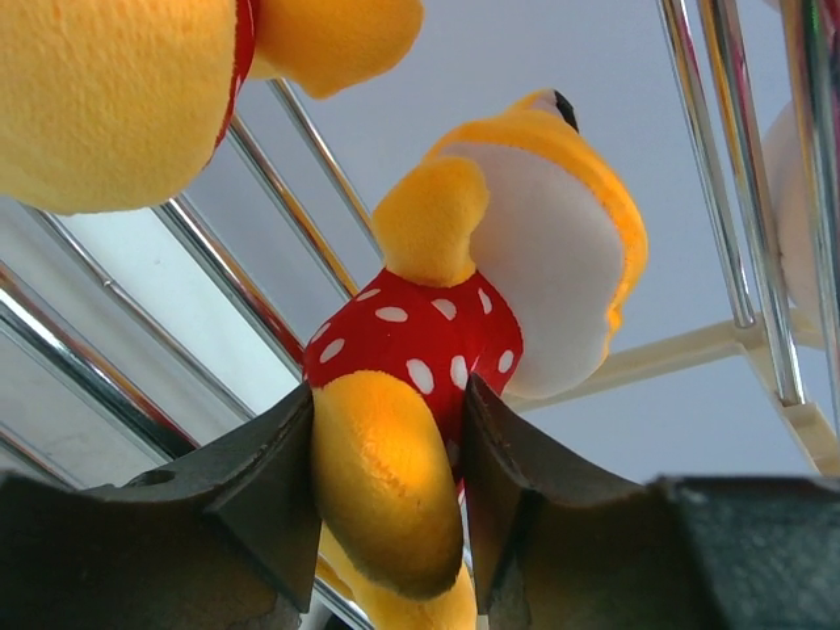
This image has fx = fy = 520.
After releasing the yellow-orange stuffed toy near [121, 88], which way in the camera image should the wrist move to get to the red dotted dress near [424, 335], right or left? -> Right
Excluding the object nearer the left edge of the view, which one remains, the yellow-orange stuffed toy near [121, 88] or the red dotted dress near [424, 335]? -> The red dotted dress
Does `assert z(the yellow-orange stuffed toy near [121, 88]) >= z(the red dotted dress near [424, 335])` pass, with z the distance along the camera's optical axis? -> No
